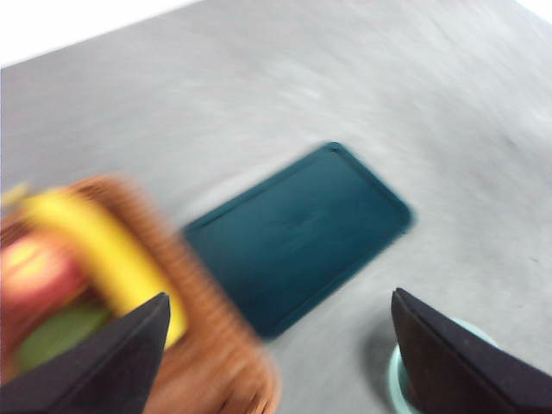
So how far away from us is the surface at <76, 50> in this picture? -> 22 inches
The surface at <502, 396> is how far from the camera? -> 3 inches
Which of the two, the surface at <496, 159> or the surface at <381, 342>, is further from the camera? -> The surface at <496, 159>
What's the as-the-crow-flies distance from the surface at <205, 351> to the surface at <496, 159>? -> 19 inches
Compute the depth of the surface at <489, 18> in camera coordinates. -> 30 inches
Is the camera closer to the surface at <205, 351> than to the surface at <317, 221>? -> Yes
